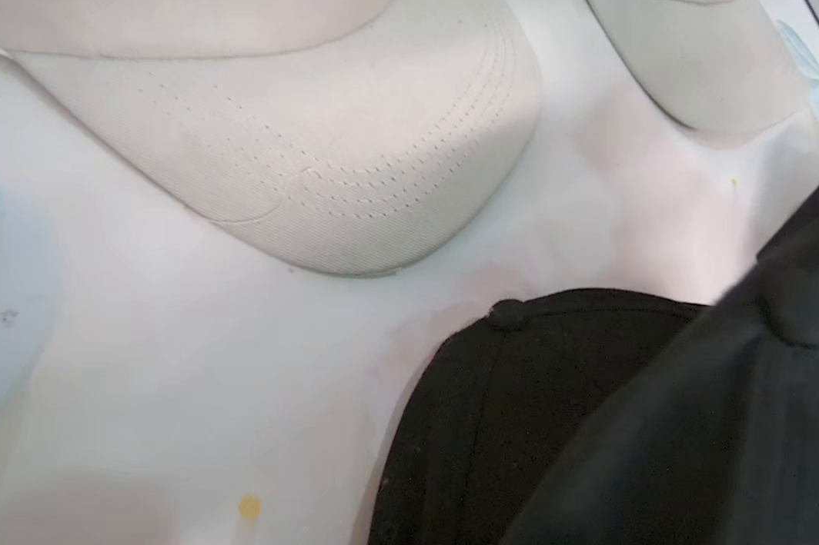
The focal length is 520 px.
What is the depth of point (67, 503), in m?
0.132
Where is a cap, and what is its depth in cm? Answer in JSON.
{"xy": [251, 8], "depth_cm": 15.8}
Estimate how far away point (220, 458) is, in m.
0.151
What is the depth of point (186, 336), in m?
0.155
